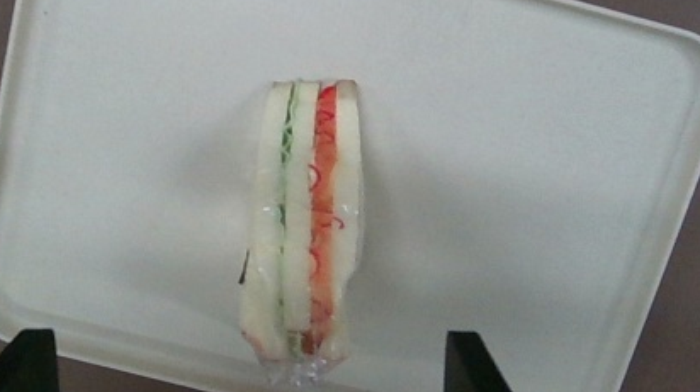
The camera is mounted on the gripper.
Q: What's the pale white sandwich at pixel column 305, row 222's width, in cm?
A: about 5.4 cm
Q: What length does the pale white sandwich at pixel column 305, row 222 have, in cm?
A: about 15.0 cm
Q: Pick the nearer of the cream tray at pixel column 523, row 155 and the pale white sandwich at pixel column 305, row 222.
A: the pale white sandwich
